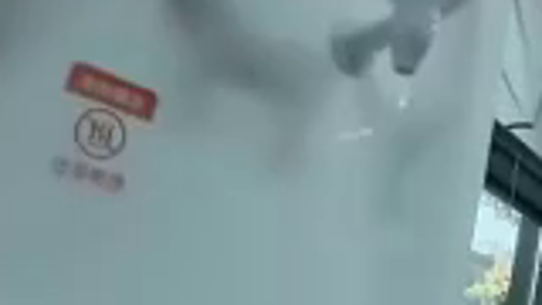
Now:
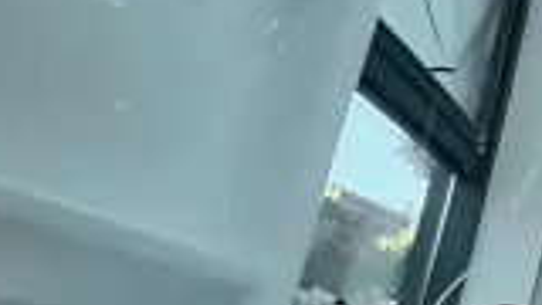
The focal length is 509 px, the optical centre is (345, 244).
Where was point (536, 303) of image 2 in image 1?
out of view
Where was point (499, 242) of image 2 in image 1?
out of view
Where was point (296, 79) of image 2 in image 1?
[415, 242]
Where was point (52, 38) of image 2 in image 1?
[172, 269]
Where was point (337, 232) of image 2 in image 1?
hidden
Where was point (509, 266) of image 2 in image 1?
out of view
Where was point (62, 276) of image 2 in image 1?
out of view
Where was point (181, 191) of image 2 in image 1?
out of view
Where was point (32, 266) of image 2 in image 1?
out of view
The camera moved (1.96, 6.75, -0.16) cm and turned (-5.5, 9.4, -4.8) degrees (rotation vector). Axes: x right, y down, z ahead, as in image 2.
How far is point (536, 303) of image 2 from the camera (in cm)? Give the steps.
In image 1: out of view, so can't triangulate
Depth by eye: about 155.5 cm
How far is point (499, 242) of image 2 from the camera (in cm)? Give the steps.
In image 1: out of view, so can't triangulate
Depth by eye: about 166.9 cm
